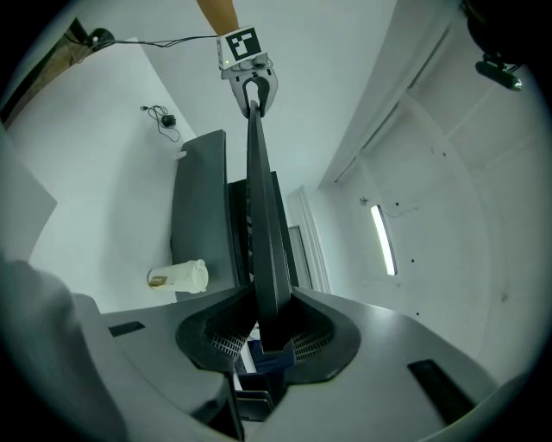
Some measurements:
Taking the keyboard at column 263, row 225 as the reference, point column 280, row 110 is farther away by 1.16 metres.
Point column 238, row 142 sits 1.60 metres from the camera.
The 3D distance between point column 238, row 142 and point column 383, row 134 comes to 2.63 metres.
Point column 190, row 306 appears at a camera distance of 0.06 metres.
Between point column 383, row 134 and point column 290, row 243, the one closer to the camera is point column 290, row 243.
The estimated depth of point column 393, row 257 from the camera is 1.68 metres.
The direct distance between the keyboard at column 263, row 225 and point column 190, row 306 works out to 0.08 metres.
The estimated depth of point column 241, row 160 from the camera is 1.96 metres.
